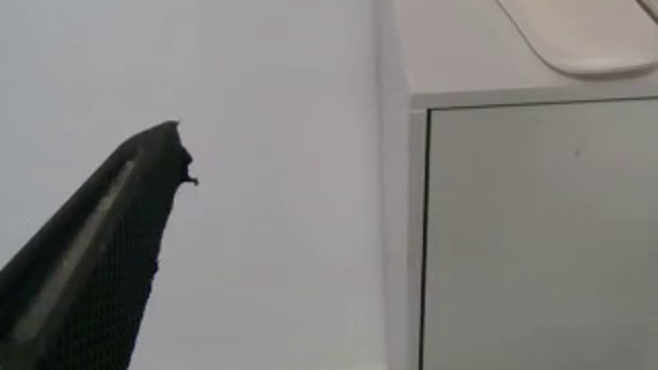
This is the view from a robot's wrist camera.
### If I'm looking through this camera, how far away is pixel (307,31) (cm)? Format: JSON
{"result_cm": 67.6}

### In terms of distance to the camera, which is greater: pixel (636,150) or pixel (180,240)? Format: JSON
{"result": "pixel (180,240)"}

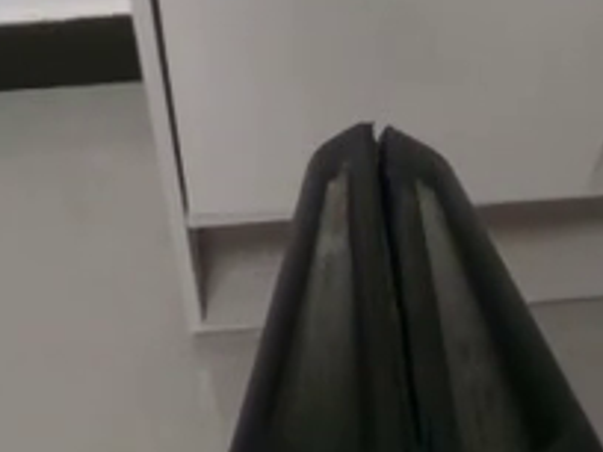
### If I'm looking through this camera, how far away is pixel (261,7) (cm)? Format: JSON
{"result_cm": 48.3}

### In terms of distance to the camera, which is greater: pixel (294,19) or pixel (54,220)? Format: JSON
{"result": "pixel (54,220)"}

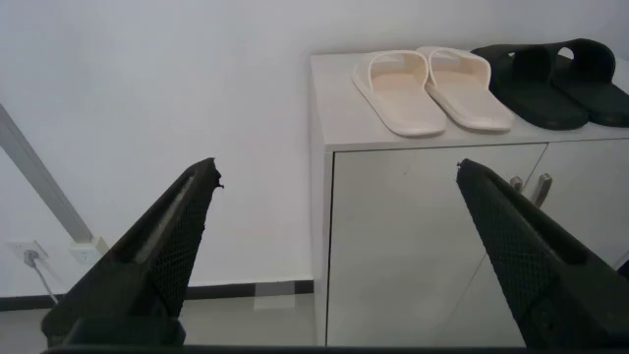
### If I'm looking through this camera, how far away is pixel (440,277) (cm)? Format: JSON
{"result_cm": 57.7}

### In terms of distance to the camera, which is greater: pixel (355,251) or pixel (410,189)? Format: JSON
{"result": "pixel (355,251)"}

